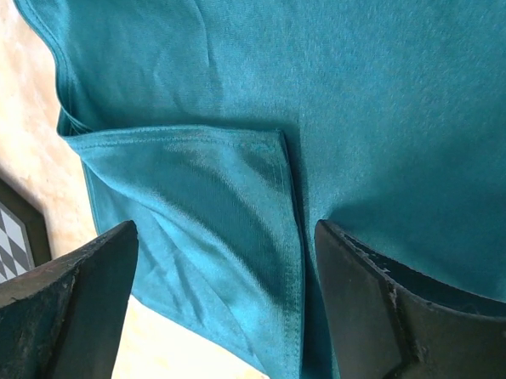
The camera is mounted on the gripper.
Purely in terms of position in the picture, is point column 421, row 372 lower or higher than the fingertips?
Lower

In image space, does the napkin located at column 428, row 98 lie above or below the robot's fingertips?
Above

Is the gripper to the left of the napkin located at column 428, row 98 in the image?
Yes

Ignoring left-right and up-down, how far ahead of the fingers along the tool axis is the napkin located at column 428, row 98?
0.008 meters

